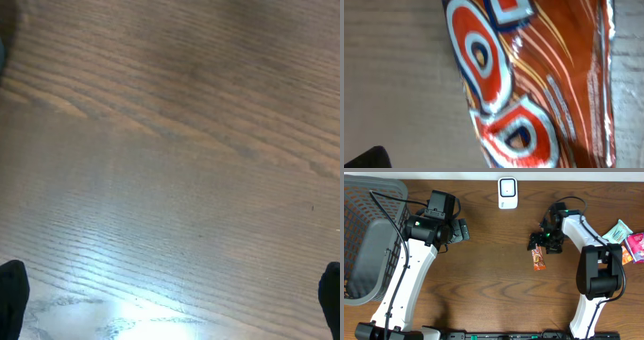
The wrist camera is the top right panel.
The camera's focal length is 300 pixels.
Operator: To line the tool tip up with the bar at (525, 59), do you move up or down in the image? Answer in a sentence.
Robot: Go up.
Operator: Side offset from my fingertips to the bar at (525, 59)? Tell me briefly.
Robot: Probably 0.1 centimeters right.
